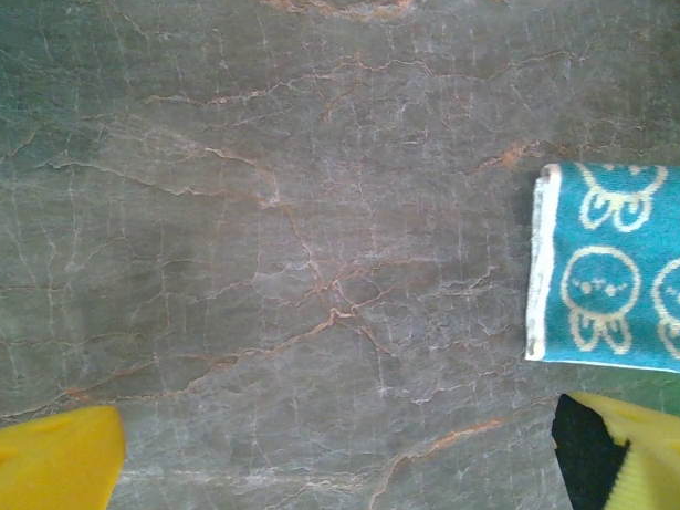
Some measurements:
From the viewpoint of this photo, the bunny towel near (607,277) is 27.1 cm away.
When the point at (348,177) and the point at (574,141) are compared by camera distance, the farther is the point at (574,141).
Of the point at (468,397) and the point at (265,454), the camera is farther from the point at (468,397).
